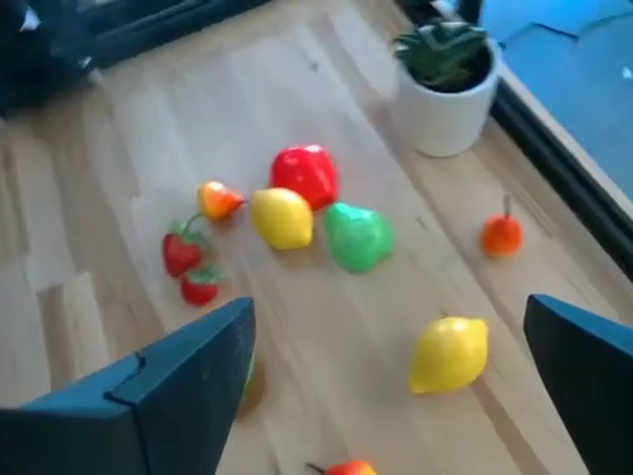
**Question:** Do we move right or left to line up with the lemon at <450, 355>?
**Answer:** Relative to my fingers, the lemon at <450, 355> is on my right.

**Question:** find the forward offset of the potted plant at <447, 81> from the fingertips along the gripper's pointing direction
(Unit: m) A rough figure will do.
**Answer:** Measured along the approach axis, the fingertips are short of the potted plant at <447, 81> by 0.23m.

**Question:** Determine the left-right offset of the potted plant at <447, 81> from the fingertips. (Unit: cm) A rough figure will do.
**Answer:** The side-to-side move that centers the gripper on the potted plant at <447, 81> is 5cm to the right.

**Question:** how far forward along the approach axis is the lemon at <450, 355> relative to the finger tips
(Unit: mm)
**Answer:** The remaining forward travel before the fingers are even with the lemon at <450, 355> is 117mm.

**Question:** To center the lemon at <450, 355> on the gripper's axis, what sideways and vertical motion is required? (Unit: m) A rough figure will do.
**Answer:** To center the lemon at <450, 355> on the tool axis, the gripper moves 0.04m to the right and 0.10m down.

